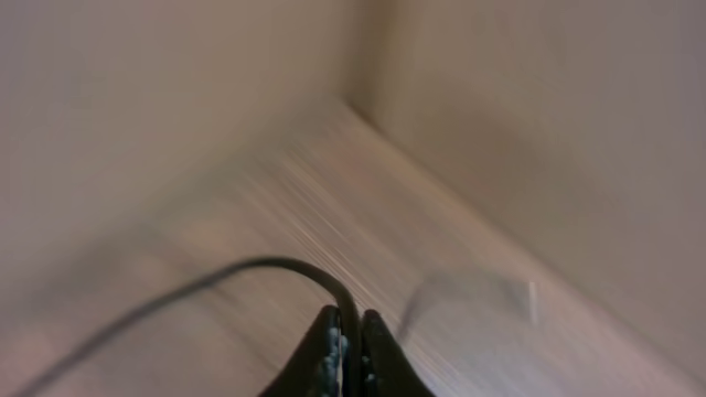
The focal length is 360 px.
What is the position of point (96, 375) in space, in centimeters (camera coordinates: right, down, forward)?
(-21.3, 14.6, 29.3)

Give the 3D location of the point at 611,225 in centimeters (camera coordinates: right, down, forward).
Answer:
(22.1, 2.3, 30.5)

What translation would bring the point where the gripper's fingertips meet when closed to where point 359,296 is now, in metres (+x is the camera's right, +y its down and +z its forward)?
(0.006, 0.061, 0.255)

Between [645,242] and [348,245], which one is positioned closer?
[645,242]

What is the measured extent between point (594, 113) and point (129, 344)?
1.382 feet

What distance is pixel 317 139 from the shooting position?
44.9 cm

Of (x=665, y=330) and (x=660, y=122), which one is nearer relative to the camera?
(x=660, y=122)

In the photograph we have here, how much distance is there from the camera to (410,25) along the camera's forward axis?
0.34 meters

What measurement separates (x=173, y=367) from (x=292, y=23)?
32.4 cm

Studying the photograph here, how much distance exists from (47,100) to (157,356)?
21.4 cm

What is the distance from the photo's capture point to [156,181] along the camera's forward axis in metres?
0.34

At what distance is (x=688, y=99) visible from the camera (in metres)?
0.22

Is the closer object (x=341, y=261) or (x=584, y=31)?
(x=584, y=31)

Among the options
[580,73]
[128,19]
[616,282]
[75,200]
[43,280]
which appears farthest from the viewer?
[616,282]

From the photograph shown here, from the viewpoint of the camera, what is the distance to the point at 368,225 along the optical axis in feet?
1.29

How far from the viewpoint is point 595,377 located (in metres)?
0.33

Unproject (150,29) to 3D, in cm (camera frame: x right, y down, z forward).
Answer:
(-14.1, -11.8, 24.6)

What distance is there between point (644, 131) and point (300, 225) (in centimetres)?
30.4

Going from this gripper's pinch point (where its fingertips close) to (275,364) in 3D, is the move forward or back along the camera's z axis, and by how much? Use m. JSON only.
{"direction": "forward", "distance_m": 0.215}

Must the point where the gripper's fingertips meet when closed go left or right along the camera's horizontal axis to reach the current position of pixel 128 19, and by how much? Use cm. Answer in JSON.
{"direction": "left", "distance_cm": 14.7}

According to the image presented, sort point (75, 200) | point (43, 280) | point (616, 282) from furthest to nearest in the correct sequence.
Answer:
1. point (616, 282)
2. point (43, 280)
3. point (75, 200)

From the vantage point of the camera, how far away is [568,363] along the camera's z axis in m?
0.34

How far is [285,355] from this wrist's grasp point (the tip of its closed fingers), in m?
0.25

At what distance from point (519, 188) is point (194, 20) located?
0.32 meters

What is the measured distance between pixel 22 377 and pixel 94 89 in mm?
240

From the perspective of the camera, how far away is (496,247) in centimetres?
39.4

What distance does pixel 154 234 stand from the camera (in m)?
0.36
